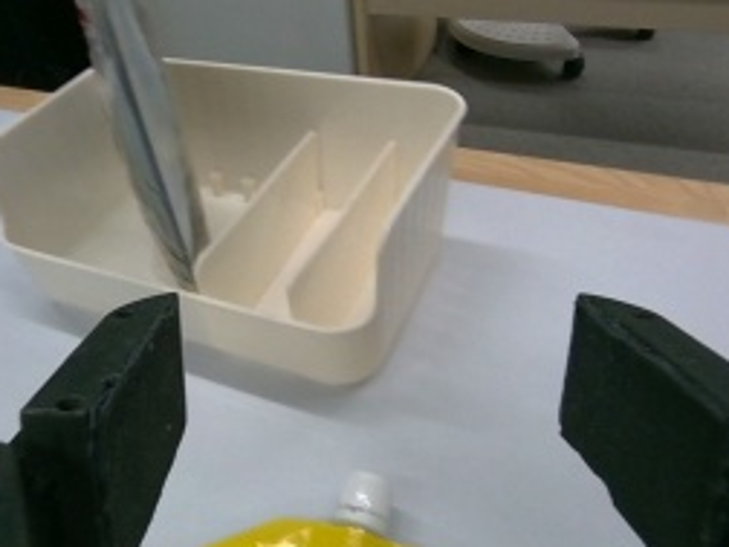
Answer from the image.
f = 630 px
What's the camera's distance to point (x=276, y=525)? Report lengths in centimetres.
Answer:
Around 23.8 cm.
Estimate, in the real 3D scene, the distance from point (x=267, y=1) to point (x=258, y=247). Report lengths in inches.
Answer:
Around 51.4 in.
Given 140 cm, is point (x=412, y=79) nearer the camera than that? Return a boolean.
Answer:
False
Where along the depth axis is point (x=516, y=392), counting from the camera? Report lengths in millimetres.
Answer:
Around 293 mm.
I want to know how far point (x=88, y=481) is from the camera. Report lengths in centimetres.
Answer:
Around 6.5 cm.
